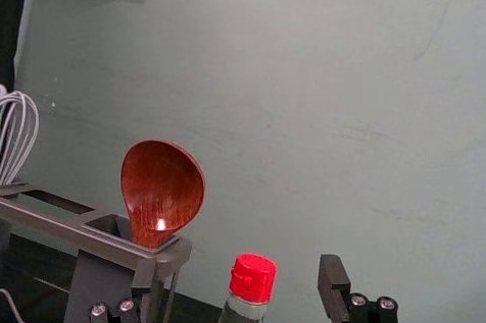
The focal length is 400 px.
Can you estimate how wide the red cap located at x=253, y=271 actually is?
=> About 1.1 inches.
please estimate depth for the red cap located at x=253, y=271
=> About 10.2 inches.
